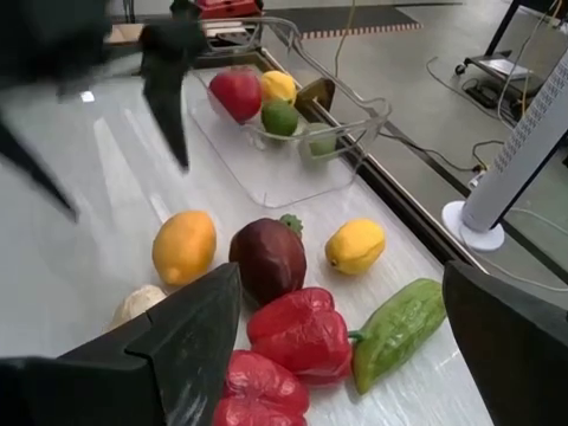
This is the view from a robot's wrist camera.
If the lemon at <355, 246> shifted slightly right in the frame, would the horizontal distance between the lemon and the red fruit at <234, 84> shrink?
no
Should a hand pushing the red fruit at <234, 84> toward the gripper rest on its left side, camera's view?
yes
